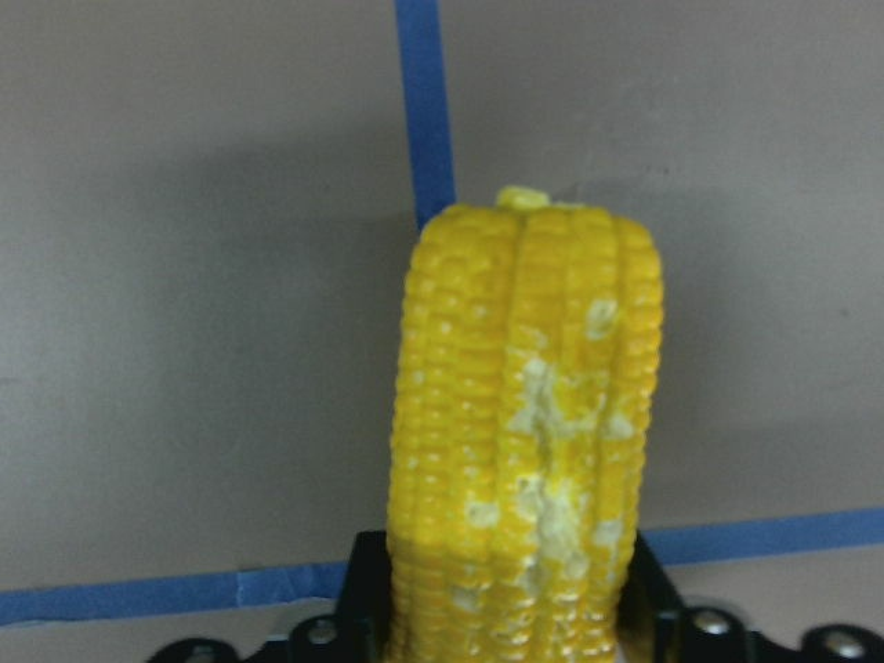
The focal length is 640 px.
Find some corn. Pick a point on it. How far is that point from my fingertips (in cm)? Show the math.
Where the fingertips would meet: at (495, 563), depth ≈ 16.0 cm
Corn: at (532, 310), depth ≈ 11.2 cm
Forward = object depth - fingertip depth = 11.2 - 16.0 = -4.8 cm
Right of the fingertips ≈ 0.3 cm
Down from the fingertips ≈ -6.2 cm
Total distance = sqrt(forward^2 + right^2 + down^2) = sqrt((-4.8)^2 + 0.3^2 + (-6.2)^2) = 7.8 cm
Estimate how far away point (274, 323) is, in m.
0.16
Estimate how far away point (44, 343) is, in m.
0.16
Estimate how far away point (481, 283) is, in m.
0.12
